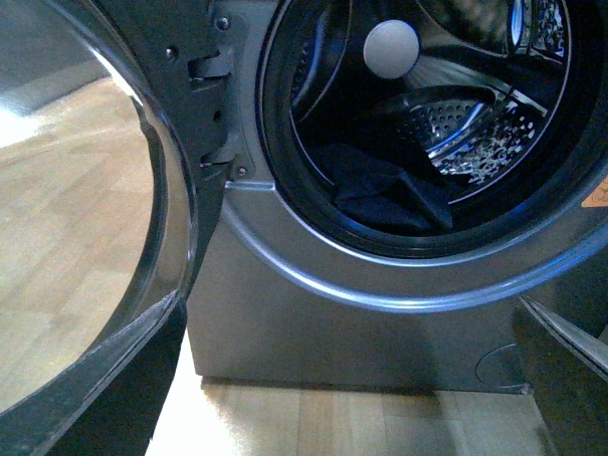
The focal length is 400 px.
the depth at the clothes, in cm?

About 49.8 centimetres

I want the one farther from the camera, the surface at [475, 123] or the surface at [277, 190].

The surface at [475, 123]

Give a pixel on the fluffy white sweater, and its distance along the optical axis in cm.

This image doesn't seem to have a fluffy white sweater in it.

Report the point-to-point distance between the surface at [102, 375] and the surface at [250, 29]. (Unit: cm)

About 35.9 centimetres

